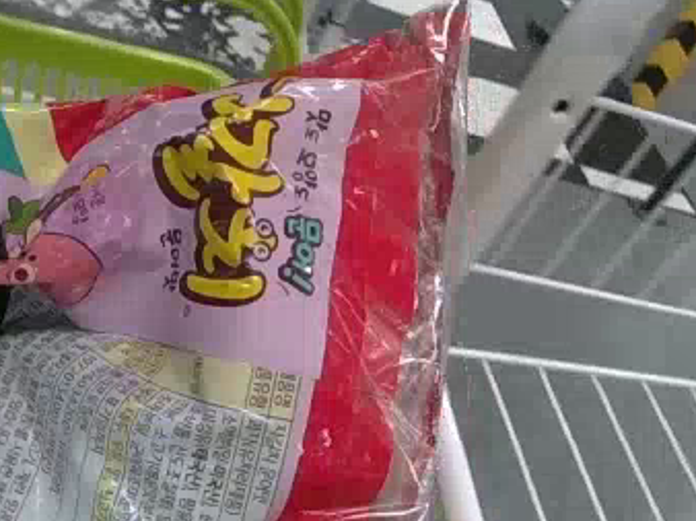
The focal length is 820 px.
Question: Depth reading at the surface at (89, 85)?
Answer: around 45 cm

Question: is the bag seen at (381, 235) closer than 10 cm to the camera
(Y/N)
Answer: N

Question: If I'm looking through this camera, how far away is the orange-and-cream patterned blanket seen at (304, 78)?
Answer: There isn't an orange-and-cream patterned blanket in this view.

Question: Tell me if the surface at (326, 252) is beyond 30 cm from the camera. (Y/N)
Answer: N

